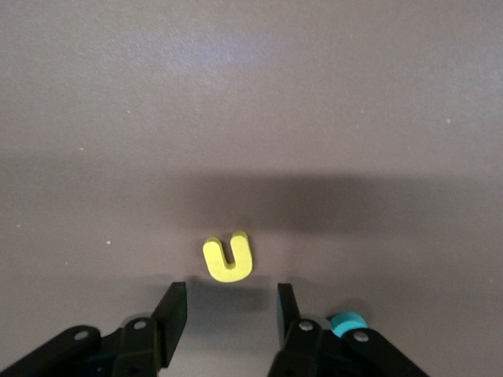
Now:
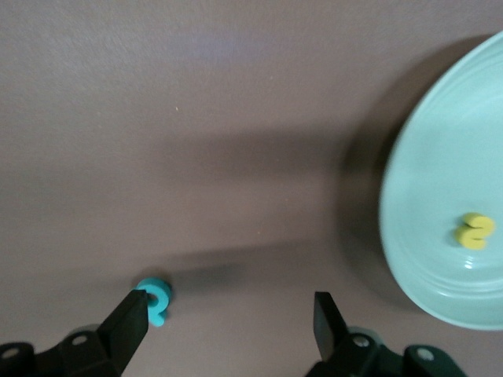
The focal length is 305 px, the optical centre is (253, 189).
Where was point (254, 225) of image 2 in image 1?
[491, 272]
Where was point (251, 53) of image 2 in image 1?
out of view
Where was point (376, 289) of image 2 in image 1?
out of view
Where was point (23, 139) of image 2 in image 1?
[267, 125]
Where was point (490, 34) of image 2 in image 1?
out of view
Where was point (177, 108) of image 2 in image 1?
[448, 120]
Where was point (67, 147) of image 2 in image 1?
[311, 142]
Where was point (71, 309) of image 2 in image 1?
[245, 336]
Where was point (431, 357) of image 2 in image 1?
on the gripper
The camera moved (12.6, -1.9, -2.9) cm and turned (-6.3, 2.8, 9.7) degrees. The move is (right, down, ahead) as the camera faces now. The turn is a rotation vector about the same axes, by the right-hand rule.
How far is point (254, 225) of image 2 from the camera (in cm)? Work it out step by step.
Match in image 1: (491, 272)
Lens distortion: small
With the camera's turn undone = (491, 272) rotated by (6.3, -2.8, -9.7) degrees = (472, 197)
Shift in x = 472 - 254 = 218 px
Pixels from centre = 472 - 253 = 219 px
Depth = (focal length * move right - pixels from centre * move ahead) / shift = (305 * 12.6 - 219 * (-2.9)) / 218 = (3843 - (-635.1)) / 218 = 4478.1 / 218 = 20.5 cm
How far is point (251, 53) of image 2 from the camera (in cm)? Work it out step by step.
Match in image 1: out of view, so can't triangulate
Depth by eye ~ 17.3 cm
